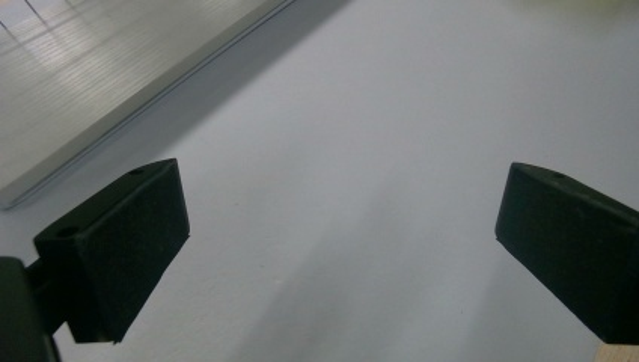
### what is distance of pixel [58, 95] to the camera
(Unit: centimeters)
20.8 centimeters

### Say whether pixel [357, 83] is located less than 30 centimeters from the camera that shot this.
Yes

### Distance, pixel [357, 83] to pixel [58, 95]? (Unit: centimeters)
19.5 centimeters

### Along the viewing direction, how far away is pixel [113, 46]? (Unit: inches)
9.2 inches

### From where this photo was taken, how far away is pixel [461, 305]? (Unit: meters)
0.143 meters

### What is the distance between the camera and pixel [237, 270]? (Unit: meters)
0.155 meters

